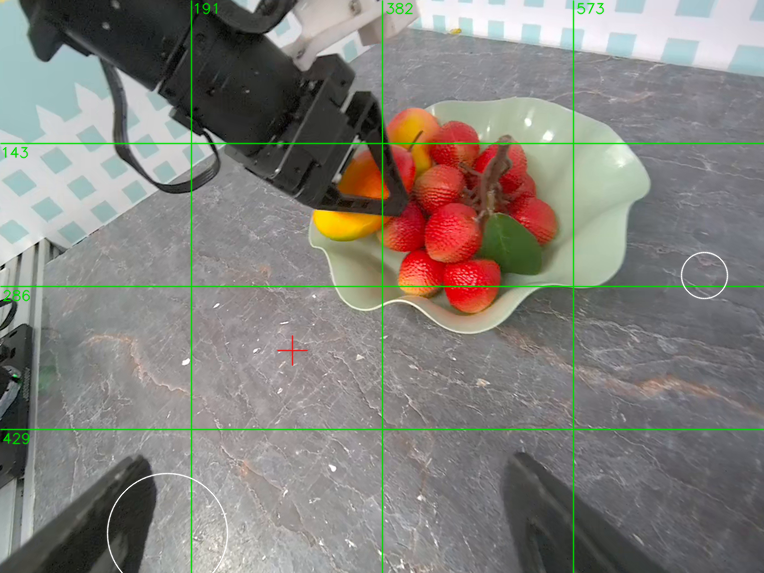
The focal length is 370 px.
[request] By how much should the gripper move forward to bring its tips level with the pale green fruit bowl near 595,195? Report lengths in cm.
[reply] Still 18.5 cm.
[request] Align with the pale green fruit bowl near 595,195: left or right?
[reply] Hmm, right.
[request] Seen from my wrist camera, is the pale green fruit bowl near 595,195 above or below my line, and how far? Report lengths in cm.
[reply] 1.6 cm up in the tool frame.
